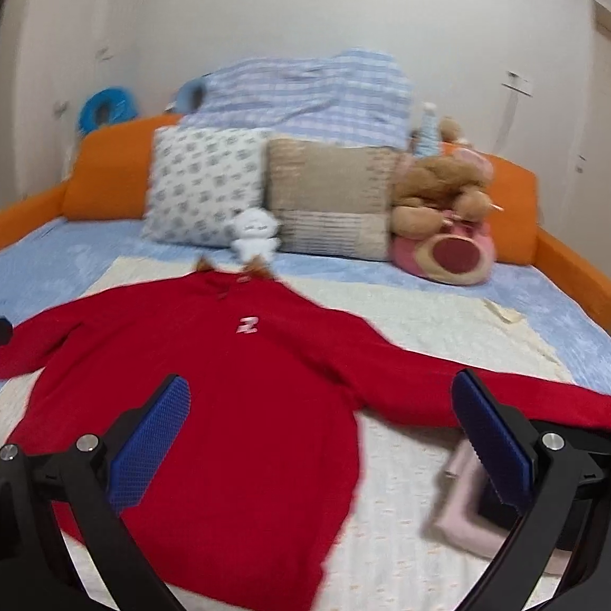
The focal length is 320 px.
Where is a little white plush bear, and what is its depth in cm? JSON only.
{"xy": [256, 227], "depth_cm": 90.6}
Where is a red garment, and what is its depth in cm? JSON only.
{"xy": [241, 515], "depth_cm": 29.3}
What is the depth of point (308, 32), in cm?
108.0
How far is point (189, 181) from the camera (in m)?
0.895
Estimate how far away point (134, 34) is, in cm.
103.8
